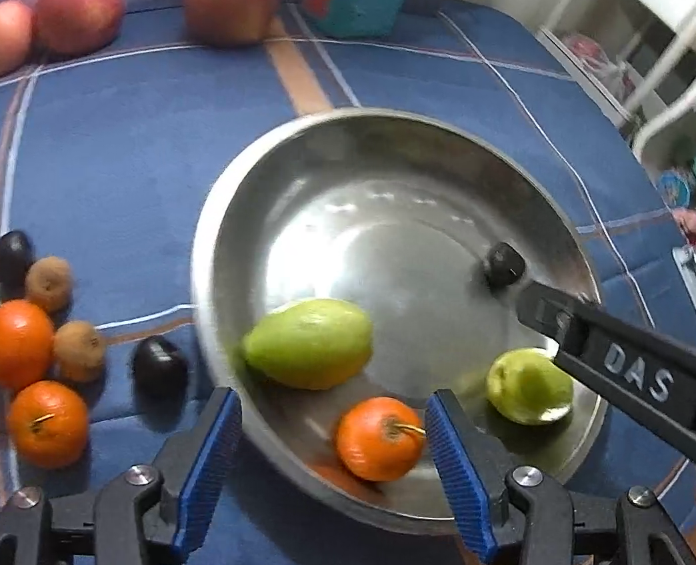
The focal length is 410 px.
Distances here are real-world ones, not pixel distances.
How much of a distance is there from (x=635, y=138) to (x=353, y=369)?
1.666 feet

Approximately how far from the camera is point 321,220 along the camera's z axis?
0.747 feet

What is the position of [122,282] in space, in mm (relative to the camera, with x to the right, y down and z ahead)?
(-110, 0, 179)

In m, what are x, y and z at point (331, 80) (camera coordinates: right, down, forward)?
(-0.011, -0.153, 0.283)

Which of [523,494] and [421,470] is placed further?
[421,470]

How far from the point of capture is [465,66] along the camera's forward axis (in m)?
0.364

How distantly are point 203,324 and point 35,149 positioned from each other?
7.08 inches

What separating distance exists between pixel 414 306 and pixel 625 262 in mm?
222

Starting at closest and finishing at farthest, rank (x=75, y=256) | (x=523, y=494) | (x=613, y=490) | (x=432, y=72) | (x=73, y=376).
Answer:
(x=523, y=494), (x=73, y=376), (x=75, y=256), (x=613, y=490), (x=432, y=72)

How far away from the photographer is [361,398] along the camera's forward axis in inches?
7.44

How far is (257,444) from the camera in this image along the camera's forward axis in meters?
0.138

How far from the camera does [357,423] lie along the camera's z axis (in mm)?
159

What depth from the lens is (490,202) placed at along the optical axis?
262 mm

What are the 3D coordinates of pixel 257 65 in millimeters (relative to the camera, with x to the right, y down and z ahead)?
(-67, -164, 273)

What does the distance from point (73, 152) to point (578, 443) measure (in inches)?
13.00

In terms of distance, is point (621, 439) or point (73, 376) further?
point (621, 439)

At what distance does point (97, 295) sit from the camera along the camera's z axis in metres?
0.173

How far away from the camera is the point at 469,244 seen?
0.828ft

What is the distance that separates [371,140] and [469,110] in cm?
13.5

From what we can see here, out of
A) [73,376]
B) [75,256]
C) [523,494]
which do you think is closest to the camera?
[523,494]

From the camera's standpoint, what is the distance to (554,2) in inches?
19.69

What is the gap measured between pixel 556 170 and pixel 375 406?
0.280 m

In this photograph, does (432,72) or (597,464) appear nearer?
(597,464)
